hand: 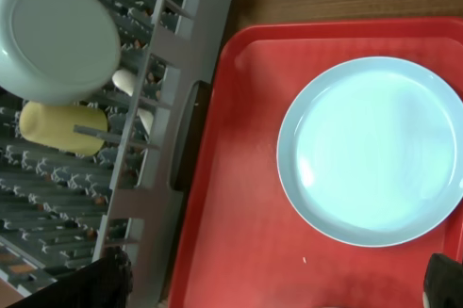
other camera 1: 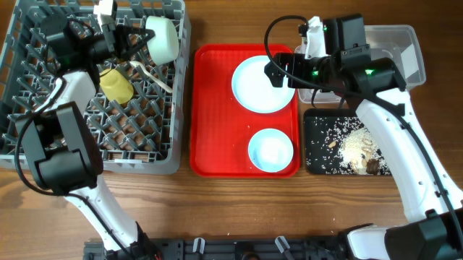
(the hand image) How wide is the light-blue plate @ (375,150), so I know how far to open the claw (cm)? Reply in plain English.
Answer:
The breadth of the light-blue plate @ (375,150) is about 18.5 cm.
